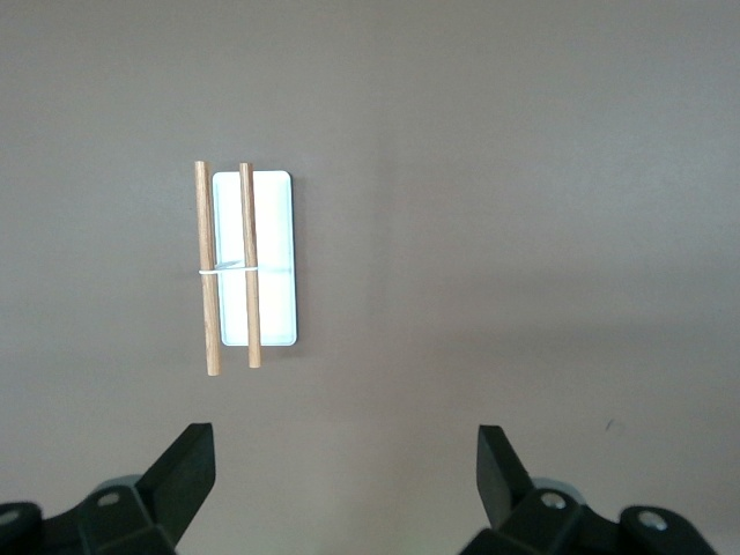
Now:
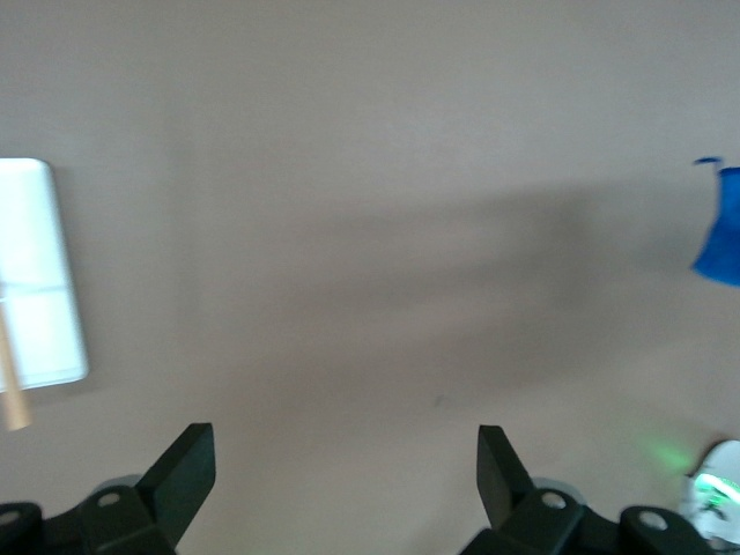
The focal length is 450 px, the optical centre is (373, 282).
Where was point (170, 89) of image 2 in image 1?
[383, 116]
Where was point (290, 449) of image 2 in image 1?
[452, 442]
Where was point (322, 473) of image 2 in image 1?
hidden
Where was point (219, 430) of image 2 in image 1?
[391, 410]
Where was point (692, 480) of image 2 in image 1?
out of view
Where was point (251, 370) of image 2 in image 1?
[424, 360]
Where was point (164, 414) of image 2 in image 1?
[349, 386]
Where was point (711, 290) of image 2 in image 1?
out of view
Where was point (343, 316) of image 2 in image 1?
[515, 321]
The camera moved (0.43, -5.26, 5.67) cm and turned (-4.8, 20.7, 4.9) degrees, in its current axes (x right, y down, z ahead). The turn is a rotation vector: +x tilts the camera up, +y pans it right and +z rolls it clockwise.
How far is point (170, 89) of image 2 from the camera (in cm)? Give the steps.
In image 1: (383, 116)
Lens distortion: small
With the camera's turn undone = (383, 116) rotated by (4.8, -20.7, -4.9) degrees = (193, 65)
Disparity in y = 65 − 89 = -24 px
Pixels from centre = 65 − 282 = -217 px
Depth = (focal length × move down − pixels from centre × move ahead) / disparity = (450 × (-5.26) − (-217) × 5.67) / (-24) = (-2367 − (-1230.39)) / (-24) = -1136.61 / (-24) = 47.4 cm
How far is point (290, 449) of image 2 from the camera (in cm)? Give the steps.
In image 1: (452, 442)
Lens distortion: small
With the camera's turn undone = (452, 442) rotated by (4.8, -20.7, -4.9) degrees = (299, 400)
Disparity in y = 400 − 449 = -49 px
Pixels from centre = 400 − 282 = 118 px
Depth = (focal length × move down − pixels from centre × move ahead) / disparity = (450 × (-5.26) − 118 × 5.67) / (-49) = (-2367 − 669.06) / (-49) = -3036.06 / (-49) = 62.0 cm
